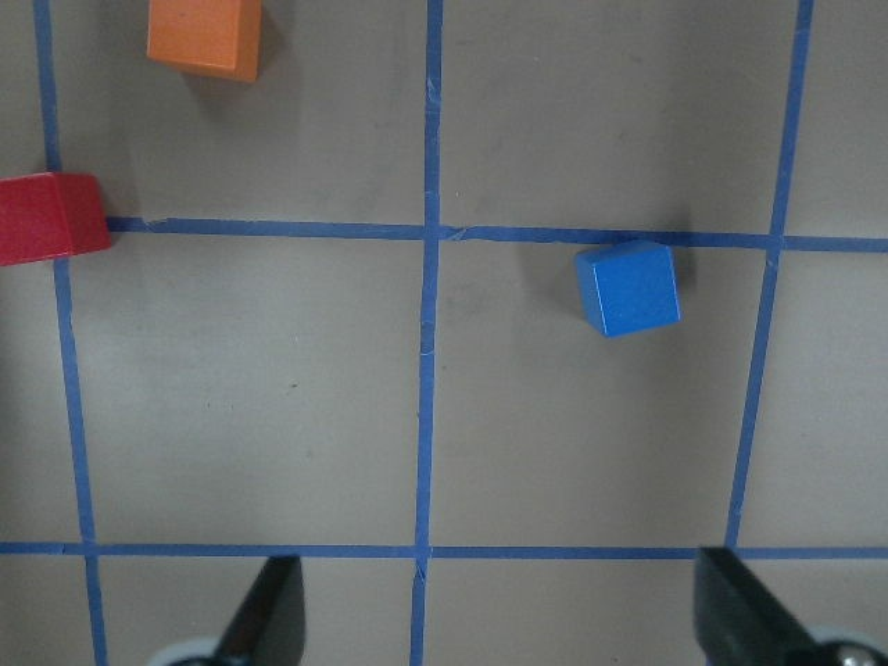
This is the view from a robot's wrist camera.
Straight-line distance from the fingertips of the gripper to the red block seen at 50,211: at most 70 cm?
Options: No | Yes
Answer: Yes
Is the Euclidean distance from the gripper fingertips to the blue block seen at 627,278 greater than 10 cm?
Options: No | Yes
Answer: Yes
